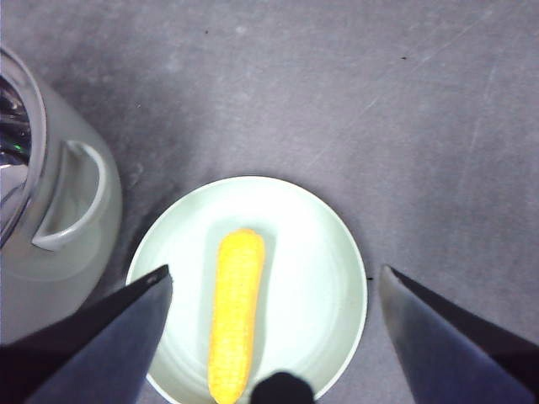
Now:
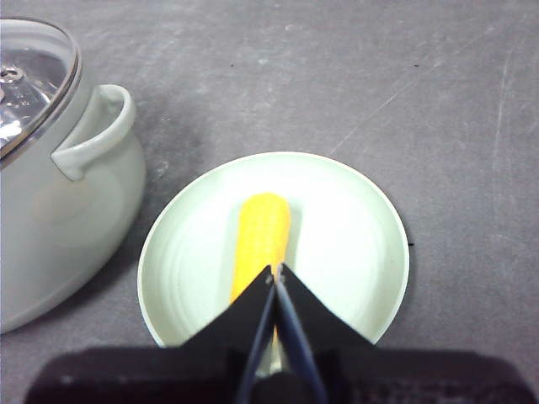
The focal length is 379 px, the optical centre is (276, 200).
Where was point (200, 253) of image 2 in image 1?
[180, 278]
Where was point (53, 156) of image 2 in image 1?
[35, 241]
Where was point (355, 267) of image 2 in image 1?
[321, 300]
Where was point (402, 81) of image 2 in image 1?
[387, 79]
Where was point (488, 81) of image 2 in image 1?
[473, 89]
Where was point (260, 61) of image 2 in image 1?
[238, 30]
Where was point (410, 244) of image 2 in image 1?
[369, 279]
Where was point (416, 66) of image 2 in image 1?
[404, 58]
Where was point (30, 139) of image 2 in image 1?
[10, 236]
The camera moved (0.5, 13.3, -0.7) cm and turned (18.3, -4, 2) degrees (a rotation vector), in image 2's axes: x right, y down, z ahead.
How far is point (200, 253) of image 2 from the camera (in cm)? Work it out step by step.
Same point in image 1: (180, 278)
Lens distortion: small
Without the rotation = (180, 278) rotated by (-18.3, 4, -2) degrees = (203, 419)
Parallax in y = 419 - 253 = 166 px
Pixels from centre = 419 - 200 = 219 px
Depth = (focal length * move down - pixels from centre * move ahead) / parallax = (379 * 13.3 - 219 * (-0.7)) / 166 = (5040.7 - (-153.3)) / 166 = 5194 / 166 = 31.3 cm
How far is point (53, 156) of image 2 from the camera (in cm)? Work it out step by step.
Same point in image 1: (35, 241)
Lens distortion: small
Without the rotation = (35, 241) rotated by (-18.3, 4, -2) degrees = (54, 377)
Parallax in y = 377 - 156 = 221 px
Pixels from centre = 377 - 200 = 177 px
Depth = (focal length * move down - pixels from centre * move ahead) / parallax = (379 * 13.3 - 177 * (-0.7)) / 221 = (5040.7 - (-123.9)) / 221 = 5164.6 / 221 = 23.4 cm
